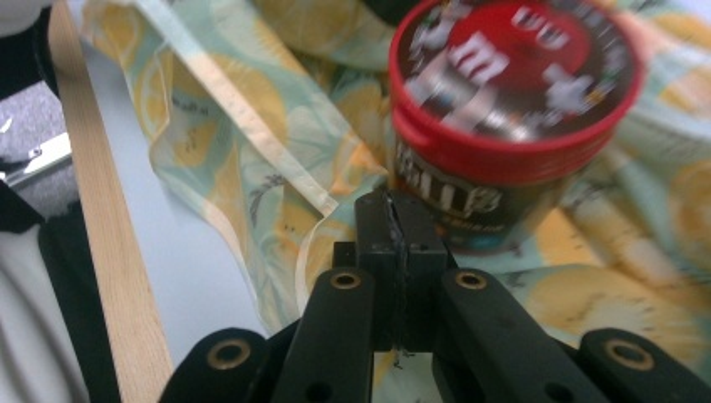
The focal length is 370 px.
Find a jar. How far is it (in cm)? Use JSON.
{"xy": [512, 93], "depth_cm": 8.7}
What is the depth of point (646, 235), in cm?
13.1
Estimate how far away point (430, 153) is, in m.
0.098
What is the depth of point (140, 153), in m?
0.193
